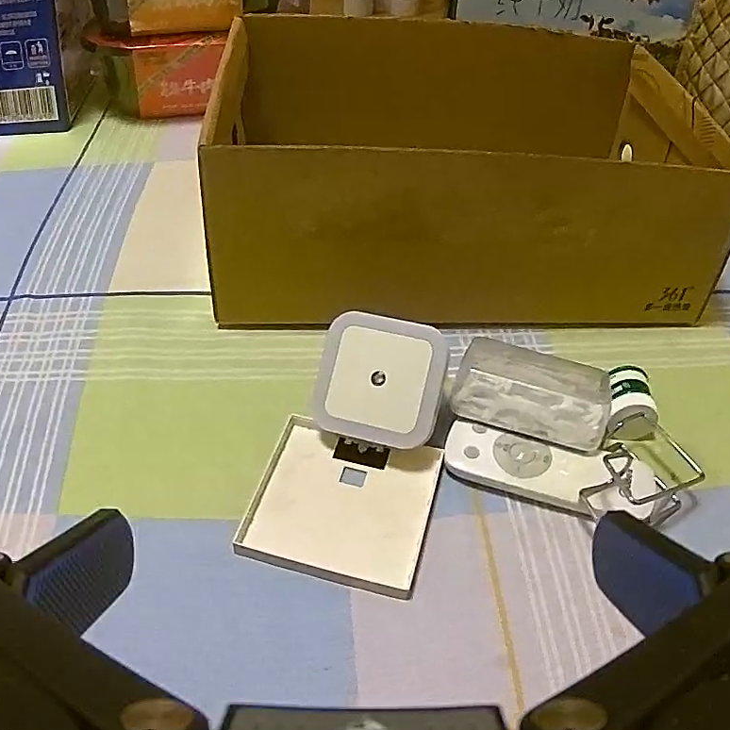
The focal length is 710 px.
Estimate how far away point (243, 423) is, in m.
0.386
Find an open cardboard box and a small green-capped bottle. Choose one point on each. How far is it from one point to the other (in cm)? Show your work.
Open cardboard box: pixel (467, 239), depth ≈ 39.9 cm
Small green-capped bottle: pixel (629, 394), depth ≈ 38.0 cm
Gap in the image plane ≈ 12.8 cm
Depth gap = 39.9 − 38.0 = 1.9 cm
Total distance = √(gap in the image plane² + depth gap²) = √(12.8² + 1.9²) = 12.9 cm
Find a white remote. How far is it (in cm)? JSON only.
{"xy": [514, 460], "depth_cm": 35.9}
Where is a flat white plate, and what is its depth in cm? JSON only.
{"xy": [344, 507], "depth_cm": 34.9}
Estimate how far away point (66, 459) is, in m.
0.356
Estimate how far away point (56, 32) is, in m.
0.539
